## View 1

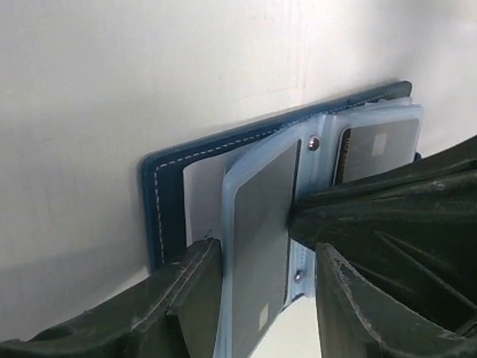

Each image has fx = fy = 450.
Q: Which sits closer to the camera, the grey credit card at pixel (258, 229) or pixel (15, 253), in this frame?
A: pixel (15, 253)
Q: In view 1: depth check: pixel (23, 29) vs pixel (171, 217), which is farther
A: pixel (171, 217)
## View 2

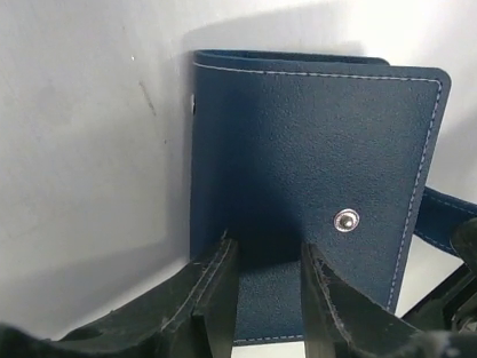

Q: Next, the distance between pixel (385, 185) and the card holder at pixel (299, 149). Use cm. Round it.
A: approximately 3 centimetres
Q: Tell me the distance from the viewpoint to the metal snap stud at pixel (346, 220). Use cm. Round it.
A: approximately 15 centimetres
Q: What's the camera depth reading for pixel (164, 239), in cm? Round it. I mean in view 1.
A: approximately 15 centimetres
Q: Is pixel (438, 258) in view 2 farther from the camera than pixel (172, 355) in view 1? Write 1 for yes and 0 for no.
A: 1
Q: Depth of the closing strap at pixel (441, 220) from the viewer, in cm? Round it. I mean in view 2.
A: approximately 17 centimetres
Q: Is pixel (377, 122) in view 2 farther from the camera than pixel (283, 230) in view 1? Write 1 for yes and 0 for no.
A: 0
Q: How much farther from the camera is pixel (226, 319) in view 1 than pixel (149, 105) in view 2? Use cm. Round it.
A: 3 centimetres
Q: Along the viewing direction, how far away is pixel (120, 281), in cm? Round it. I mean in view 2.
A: approximately 15 centimetres
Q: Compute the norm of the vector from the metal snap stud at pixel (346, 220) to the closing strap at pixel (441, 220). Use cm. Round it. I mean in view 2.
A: approximately 4 centimetres
